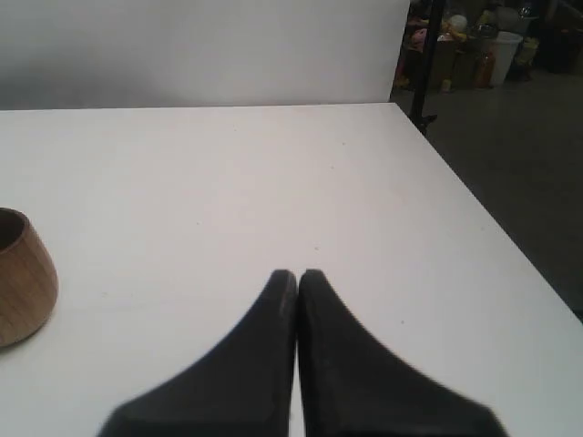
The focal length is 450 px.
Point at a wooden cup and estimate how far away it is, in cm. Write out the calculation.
Location: (23, 278)
Edge pixels: (29, 221), (29, 337)
Apparent size = 337 - 221 = 116 px
Physical size: about 8.0 cm
Depth = focal length * physical size / apparent size = 450 * 8.0 / 116 = 31.0 cm
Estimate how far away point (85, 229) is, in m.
0.426
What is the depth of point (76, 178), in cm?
50.0
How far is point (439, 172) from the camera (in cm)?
55.1
